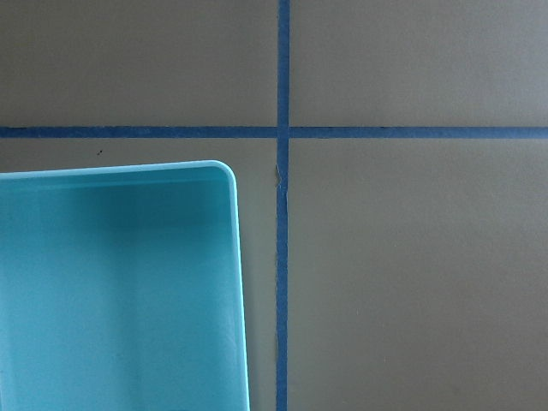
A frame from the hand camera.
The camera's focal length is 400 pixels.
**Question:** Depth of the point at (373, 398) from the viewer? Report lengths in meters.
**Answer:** Roughly 0.366 m from the viewpoint.

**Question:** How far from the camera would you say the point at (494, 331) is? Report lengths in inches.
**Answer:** The depth is 14.3 in.

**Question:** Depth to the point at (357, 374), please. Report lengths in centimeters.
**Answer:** The depth is 36.5 cm.

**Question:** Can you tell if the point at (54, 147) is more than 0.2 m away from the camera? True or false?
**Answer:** true

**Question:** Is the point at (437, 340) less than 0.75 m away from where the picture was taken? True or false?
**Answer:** true

